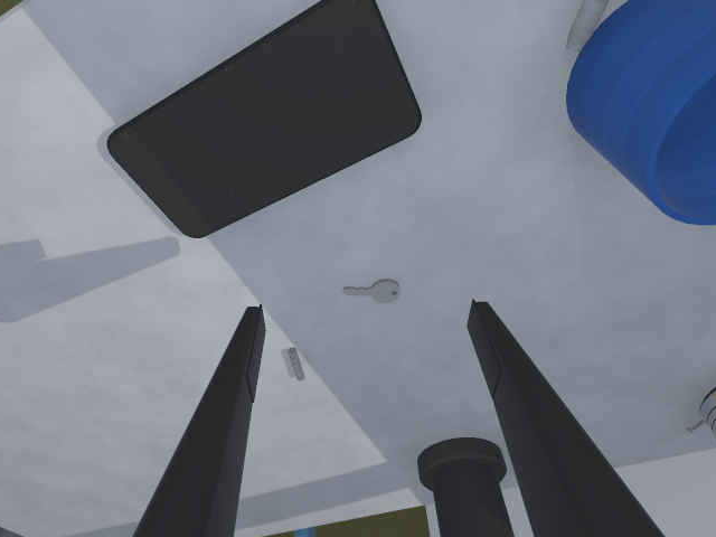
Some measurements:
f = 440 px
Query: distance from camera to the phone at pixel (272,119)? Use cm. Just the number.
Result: 22.7
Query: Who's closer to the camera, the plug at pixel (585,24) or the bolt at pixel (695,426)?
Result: plug
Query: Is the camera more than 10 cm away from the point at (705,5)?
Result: Yes.
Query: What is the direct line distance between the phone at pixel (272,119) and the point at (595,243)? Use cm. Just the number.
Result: 22.2
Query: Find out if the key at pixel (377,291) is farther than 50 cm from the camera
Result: No.
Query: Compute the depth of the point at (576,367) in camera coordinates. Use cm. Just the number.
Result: 38.5
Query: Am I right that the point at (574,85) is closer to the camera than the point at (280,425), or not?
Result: Yes.
